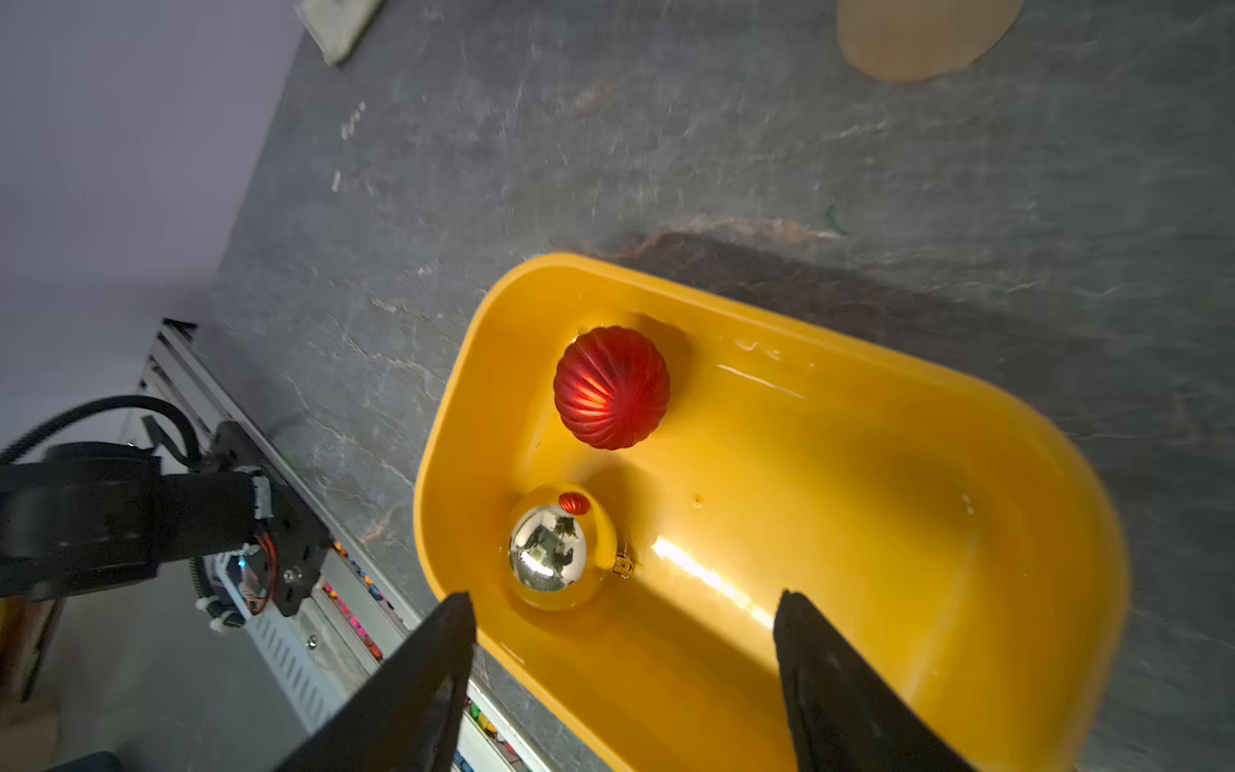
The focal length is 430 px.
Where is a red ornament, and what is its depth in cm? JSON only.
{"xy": [611, 381], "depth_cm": 19.7}
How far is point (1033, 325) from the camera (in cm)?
17.7
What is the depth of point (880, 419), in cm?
19.0
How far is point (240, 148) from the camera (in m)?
0.491
